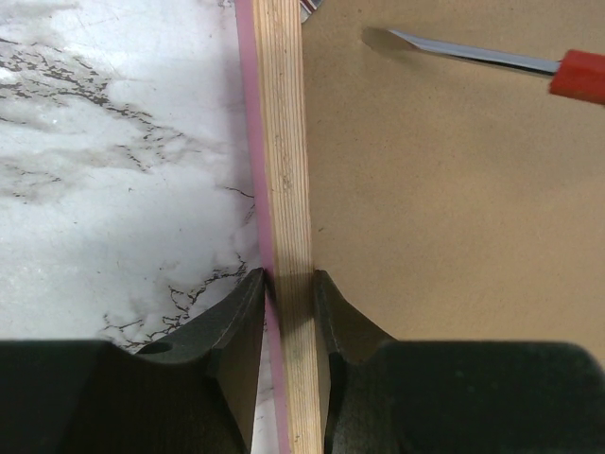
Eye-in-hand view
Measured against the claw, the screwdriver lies right.
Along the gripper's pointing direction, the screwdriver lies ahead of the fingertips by 1.1 cm.
